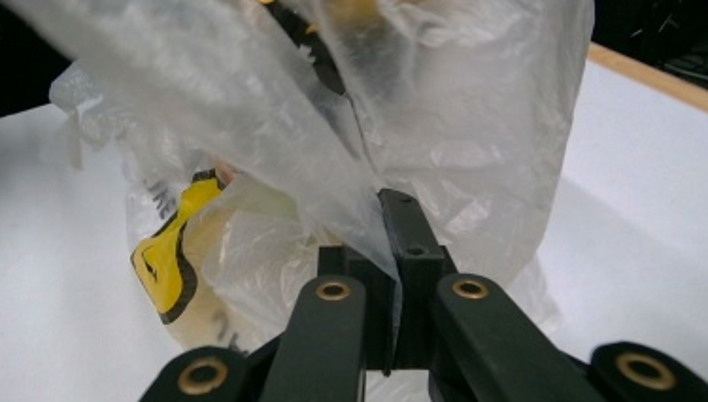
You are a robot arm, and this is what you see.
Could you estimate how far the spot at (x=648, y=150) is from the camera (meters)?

0.294m

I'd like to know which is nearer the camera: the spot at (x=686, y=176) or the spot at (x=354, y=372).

The spot at (x=354, y=372)

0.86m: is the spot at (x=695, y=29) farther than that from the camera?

Yes

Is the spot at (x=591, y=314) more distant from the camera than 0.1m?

Yes

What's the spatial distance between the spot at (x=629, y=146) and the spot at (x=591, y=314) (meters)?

0.150m

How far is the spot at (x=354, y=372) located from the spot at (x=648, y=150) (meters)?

0.324m

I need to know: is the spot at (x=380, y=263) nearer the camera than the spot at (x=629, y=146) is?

Yes

